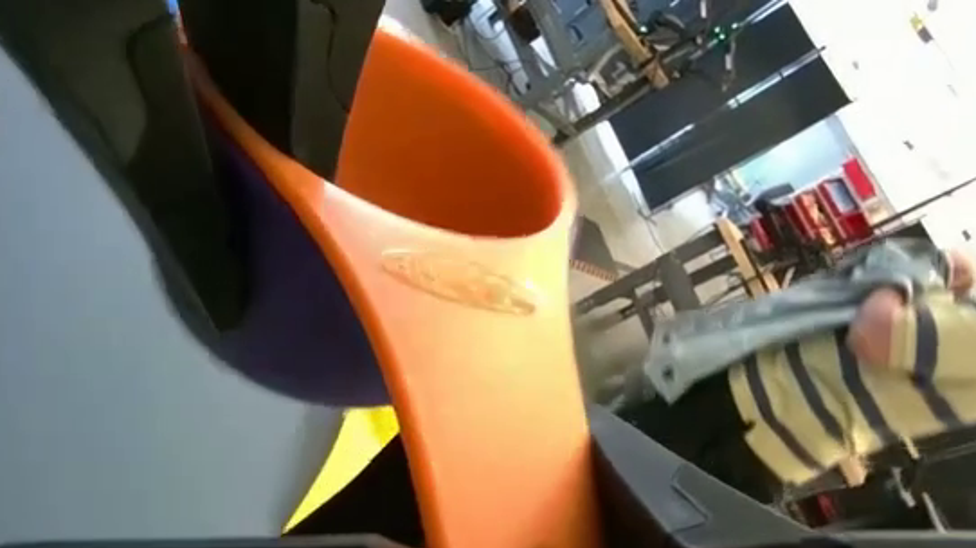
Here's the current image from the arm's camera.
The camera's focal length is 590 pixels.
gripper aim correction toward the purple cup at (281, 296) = Left 1.6 inches / up 1.0 inches
